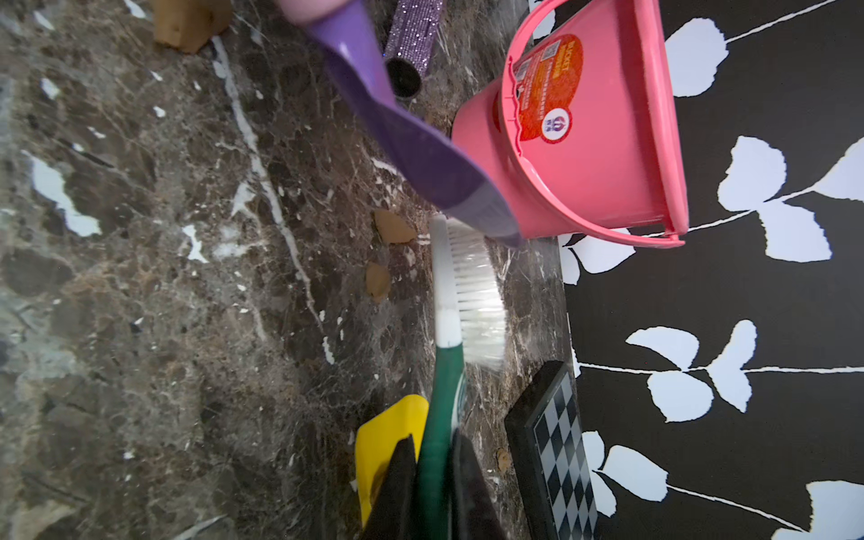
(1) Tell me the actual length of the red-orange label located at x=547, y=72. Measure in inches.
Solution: ~2.8 inches.
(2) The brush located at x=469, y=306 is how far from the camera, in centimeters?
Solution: ~12.0 centimeters.
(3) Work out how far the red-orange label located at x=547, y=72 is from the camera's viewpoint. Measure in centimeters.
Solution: ~23.8 centimeters.
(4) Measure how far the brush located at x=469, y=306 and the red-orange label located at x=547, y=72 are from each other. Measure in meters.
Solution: ~0.215 meters.
